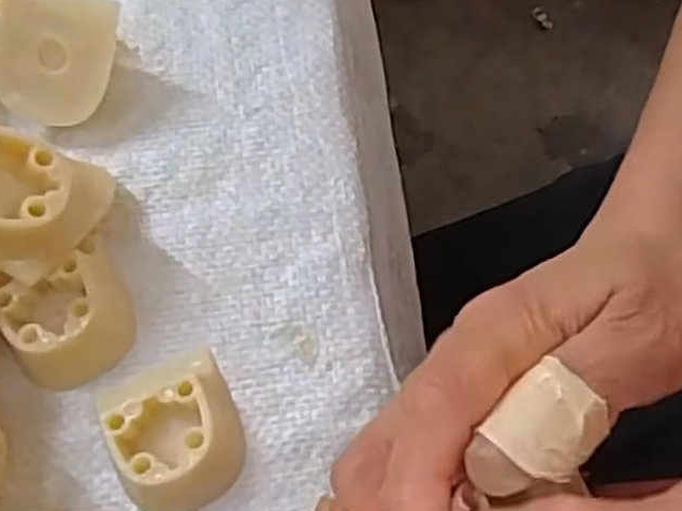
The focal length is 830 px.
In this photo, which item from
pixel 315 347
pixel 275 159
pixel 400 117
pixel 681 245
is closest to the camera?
pixel 681 245

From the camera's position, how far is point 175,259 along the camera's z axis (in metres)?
0.296

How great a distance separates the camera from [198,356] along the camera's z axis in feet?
0.917

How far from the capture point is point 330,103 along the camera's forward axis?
31.4 centimetres

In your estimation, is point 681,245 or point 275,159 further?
point 275,159

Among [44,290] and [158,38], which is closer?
[44,290]

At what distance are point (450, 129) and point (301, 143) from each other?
0.826 m

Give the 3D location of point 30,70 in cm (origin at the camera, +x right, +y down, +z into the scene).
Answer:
(-10.4, -6.3, 30.8)

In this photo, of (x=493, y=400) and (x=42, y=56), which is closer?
(x=493, y=400)

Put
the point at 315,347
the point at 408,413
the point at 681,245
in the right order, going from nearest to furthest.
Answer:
the point at 408,413, the point at 681,245, the point at 315,347

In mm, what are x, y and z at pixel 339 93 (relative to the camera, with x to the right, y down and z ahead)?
(0, -61, 318)

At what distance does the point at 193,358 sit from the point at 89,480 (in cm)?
4.7

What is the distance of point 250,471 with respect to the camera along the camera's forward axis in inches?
10.46

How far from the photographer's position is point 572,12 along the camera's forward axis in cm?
118.0

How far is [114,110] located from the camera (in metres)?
0.320

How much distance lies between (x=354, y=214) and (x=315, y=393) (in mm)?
65

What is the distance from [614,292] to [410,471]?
66 millimetres

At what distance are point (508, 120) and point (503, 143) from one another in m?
0.035

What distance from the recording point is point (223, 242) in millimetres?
297

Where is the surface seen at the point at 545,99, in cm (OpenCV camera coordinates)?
(28.1, -21.6, 111.9)

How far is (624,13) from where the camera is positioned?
1170 millimetres

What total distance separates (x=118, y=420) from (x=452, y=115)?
2.992 feet

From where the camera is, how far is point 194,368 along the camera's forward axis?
0.272 m
